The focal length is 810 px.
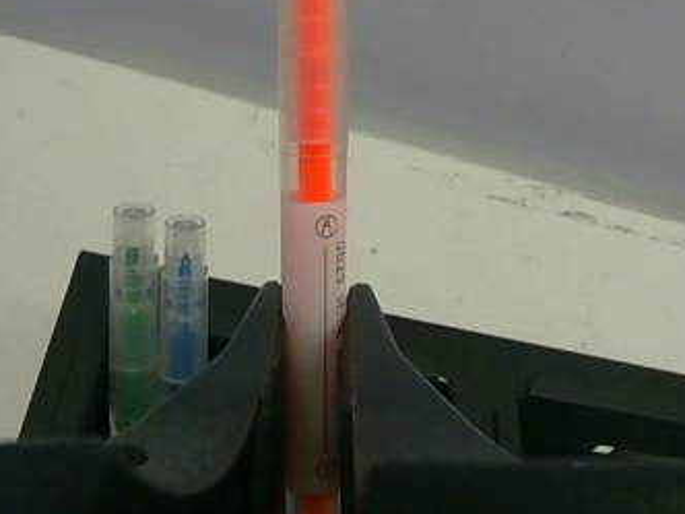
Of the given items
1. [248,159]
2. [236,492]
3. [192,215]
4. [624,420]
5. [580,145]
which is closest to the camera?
[236,492]

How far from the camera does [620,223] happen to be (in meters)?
0.43

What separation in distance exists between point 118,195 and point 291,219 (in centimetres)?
25.4

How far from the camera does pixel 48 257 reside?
32.3 cm

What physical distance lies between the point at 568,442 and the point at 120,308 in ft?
0.36

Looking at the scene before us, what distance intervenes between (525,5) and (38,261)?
0.26m

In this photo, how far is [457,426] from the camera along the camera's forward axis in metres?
0.09

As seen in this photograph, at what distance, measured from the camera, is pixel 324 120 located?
110mm

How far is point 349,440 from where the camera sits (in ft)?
0.28

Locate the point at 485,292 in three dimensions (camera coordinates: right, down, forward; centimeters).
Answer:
(6.7, 1.6, 37.4)

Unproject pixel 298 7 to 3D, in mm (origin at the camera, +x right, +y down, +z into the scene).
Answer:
(-6, -33, 104)

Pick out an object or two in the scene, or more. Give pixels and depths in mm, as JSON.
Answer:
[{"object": "green pen", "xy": [135, 300], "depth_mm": 160}, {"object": "blue pen", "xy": [184, 290], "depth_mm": 161}, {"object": "black slotted rack", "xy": [615, 403], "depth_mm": 190}, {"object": "orange pen", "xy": [312, 83], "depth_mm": 108}]

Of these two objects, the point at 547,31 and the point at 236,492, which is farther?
the point at 547,31

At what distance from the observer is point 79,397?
157 millimetres

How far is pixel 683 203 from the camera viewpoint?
0.47 metres

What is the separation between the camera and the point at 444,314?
360 mm

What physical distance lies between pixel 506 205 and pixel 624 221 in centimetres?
7.1

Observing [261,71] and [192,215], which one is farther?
[261,71]
